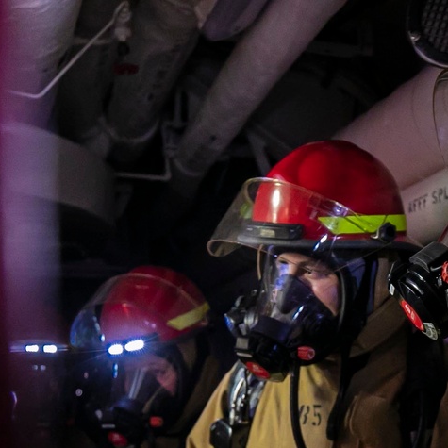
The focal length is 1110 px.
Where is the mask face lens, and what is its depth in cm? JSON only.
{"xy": [305, 277], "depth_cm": 203.4}
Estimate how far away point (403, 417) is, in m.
1.940
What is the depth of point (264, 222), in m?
2.071
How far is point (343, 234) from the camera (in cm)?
202.8
